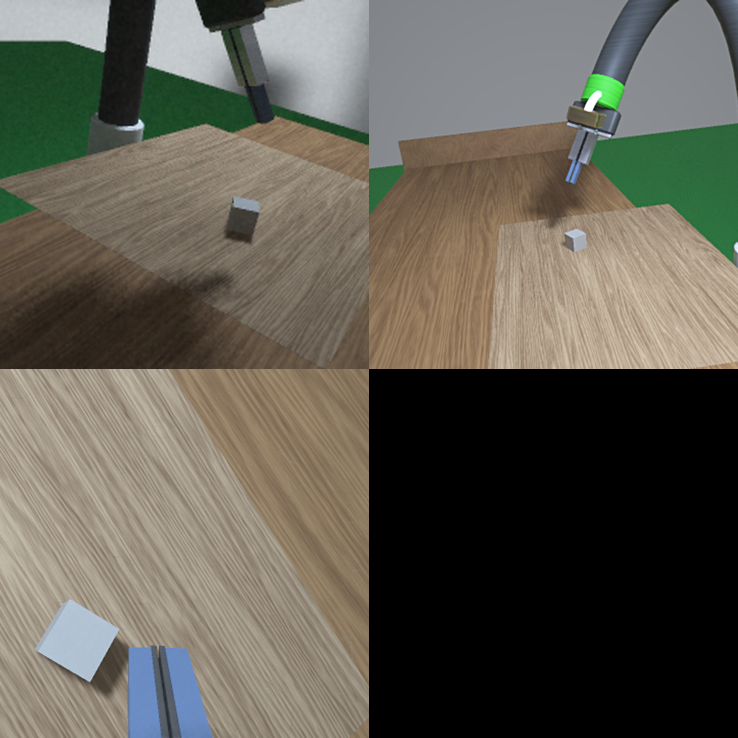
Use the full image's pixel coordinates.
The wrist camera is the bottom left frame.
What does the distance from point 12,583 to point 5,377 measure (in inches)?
5.18

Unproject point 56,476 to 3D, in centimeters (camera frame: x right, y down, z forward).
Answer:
(-8.0, -4.8, 25.2)

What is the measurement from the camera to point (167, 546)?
273mm

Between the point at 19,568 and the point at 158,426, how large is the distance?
0.135 meters

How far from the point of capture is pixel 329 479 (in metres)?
0.339

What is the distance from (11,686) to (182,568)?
0.414ft

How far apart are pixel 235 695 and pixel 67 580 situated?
0.130 meters

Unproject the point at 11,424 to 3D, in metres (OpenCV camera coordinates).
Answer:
(-0.107, -0.080, 0.246)

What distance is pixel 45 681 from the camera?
227 millimetres

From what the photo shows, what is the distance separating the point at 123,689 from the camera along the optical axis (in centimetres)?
24.4

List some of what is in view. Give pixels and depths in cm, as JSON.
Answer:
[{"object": "cube", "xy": [77, 640], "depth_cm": 20.9}]

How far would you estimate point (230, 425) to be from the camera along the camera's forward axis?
31.2cm

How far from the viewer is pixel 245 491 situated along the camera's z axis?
0.306 meters

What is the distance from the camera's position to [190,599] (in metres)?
0.272

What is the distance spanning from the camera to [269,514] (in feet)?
1.017
